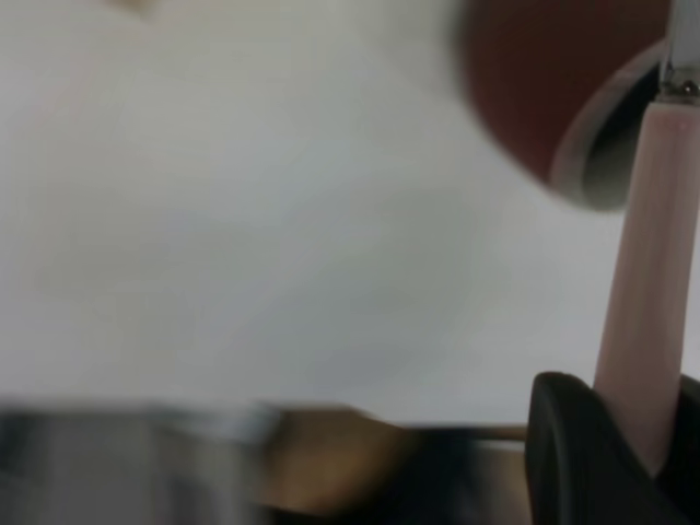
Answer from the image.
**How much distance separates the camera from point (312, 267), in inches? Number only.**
15.1

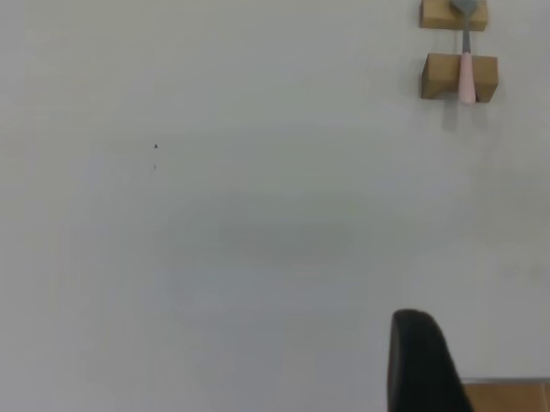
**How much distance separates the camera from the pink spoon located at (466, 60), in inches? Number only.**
21.2

